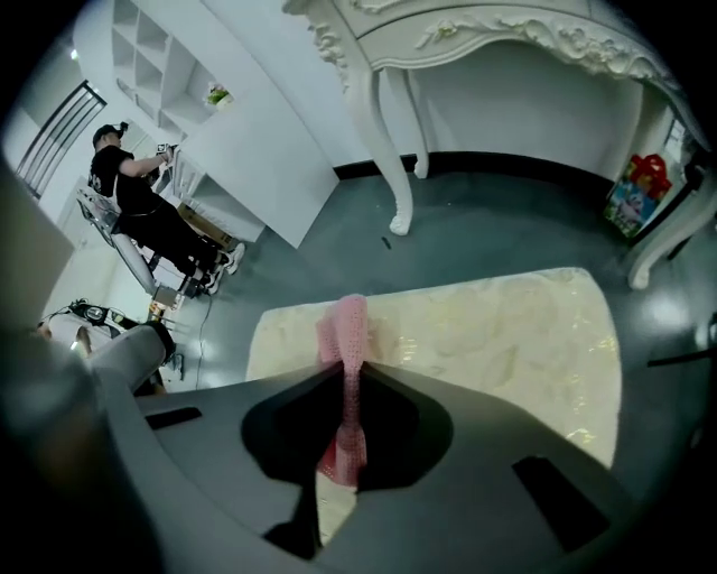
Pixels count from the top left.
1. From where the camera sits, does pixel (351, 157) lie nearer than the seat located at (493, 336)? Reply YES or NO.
NO.
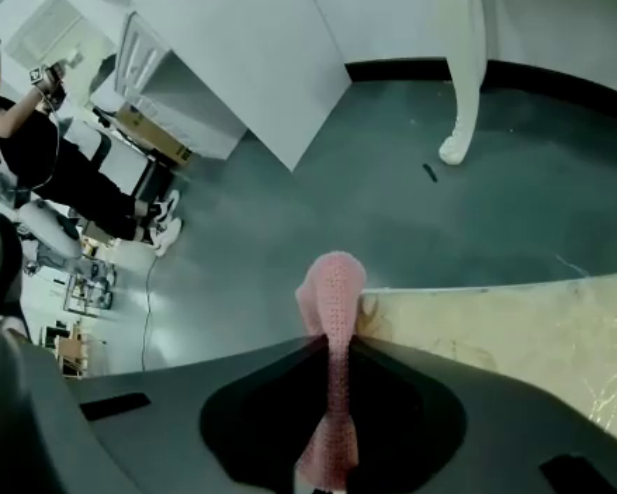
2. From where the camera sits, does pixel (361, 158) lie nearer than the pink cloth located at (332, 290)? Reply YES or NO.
NO.
